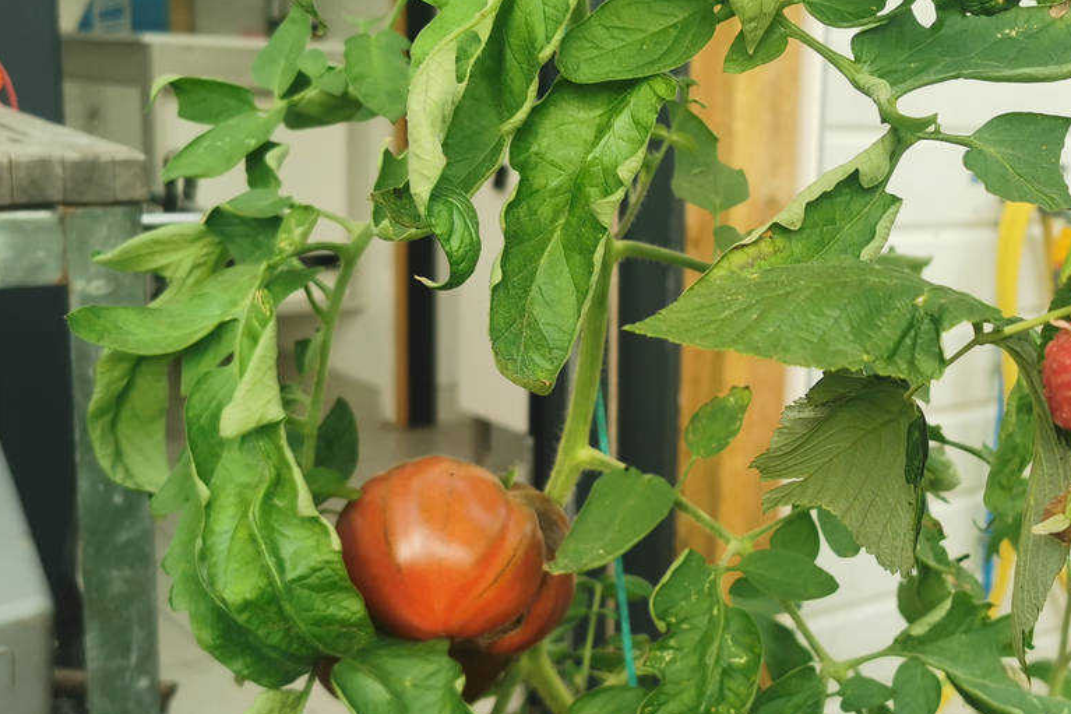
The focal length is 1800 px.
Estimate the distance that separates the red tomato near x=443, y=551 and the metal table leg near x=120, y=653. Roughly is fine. About 25 centimeters.
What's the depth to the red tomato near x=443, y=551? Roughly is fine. About 69 centimeters.
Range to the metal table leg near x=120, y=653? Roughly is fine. About 85 centimeters.
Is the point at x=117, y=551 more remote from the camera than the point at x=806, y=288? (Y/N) Y.
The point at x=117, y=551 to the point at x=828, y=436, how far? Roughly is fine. About 43 centimeters.
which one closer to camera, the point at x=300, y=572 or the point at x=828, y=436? The point at x=828, y=436.
